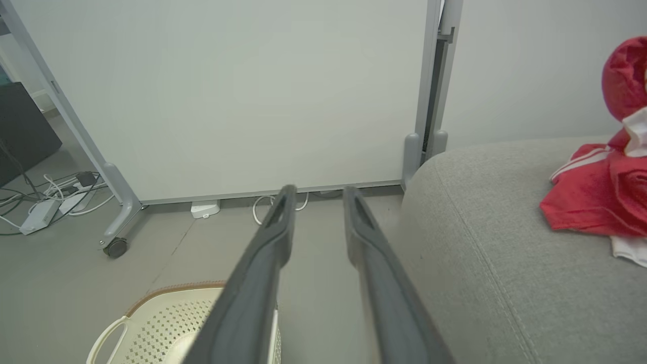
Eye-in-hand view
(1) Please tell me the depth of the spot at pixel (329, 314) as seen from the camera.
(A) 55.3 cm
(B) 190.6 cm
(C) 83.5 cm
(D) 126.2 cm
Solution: (A)
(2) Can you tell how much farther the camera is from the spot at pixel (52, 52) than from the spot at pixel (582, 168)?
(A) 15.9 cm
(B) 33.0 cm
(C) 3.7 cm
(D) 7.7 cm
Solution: (B)
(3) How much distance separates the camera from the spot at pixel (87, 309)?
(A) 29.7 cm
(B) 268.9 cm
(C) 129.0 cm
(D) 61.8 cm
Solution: (D)
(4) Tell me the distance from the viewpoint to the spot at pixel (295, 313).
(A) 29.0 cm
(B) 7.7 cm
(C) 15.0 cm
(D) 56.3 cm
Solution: (D)
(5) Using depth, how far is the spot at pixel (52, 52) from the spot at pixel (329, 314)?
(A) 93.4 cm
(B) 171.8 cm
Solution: (A)
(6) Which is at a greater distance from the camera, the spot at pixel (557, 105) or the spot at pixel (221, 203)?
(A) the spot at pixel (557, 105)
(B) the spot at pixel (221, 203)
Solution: (B)
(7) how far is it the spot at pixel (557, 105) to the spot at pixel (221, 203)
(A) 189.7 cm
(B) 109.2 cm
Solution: (B)
